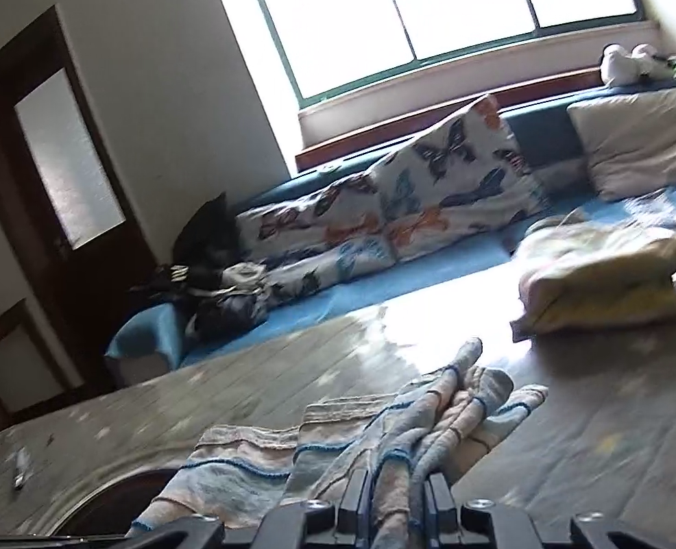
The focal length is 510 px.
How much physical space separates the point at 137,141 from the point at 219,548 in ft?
8.008

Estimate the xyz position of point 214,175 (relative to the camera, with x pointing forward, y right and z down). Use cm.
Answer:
(224.0, -56.3, -45.6)

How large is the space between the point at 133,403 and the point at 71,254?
2.459m

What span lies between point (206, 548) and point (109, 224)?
3035 mm

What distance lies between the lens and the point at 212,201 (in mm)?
2138

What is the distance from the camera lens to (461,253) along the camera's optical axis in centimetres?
165.3

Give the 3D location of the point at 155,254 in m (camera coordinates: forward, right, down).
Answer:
(2.406, -0.899, -0.119)

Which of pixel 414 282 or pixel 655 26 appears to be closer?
pixel 414 282

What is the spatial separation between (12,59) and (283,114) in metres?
1.586

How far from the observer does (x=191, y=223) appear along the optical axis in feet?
7.189

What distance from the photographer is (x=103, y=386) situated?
8.759 ft

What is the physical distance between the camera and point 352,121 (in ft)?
8.744

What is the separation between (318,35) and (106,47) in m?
1.180

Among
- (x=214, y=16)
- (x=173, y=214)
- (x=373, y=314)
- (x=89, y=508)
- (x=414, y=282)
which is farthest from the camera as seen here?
(x=173, y=214)

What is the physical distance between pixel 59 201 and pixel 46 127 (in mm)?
458

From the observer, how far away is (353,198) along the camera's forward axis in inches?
76.68

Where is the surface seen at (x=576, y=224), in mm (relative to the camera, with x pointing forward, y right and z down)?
(511, 257, -61)

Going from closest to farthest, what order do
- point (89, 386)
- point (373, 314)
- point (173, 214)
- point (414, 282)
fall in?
point (373, 314) < point (414, 282) < point (173, 214) < point (89, 386)

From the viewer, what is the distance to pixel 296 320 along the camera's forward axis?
163.9 cm

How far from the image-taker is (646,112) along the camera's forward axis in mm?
1642

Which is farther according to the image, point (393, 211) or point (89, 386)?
point (89, 386)

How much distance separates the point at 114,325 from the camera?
2.767 metres

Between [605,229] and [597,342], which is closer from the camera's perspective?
[597,342]
